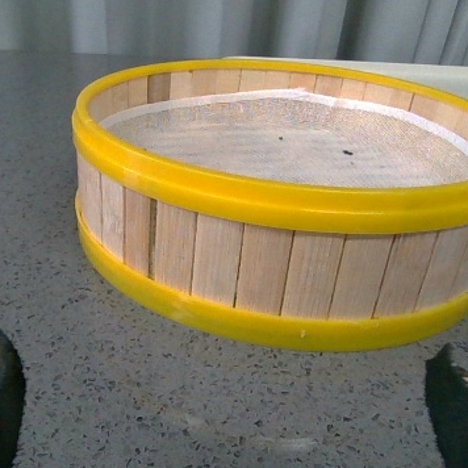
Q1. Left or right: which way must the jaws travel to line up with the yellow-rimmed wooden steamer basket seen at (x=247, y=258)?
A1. right

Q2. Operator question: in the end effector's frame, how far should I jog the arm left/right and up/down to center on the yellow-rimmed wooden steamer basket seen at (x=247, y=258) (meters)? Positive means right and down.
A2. [0.018, 0.022]

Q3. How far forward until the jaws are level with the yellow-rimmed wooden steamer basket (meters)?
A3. 0.086

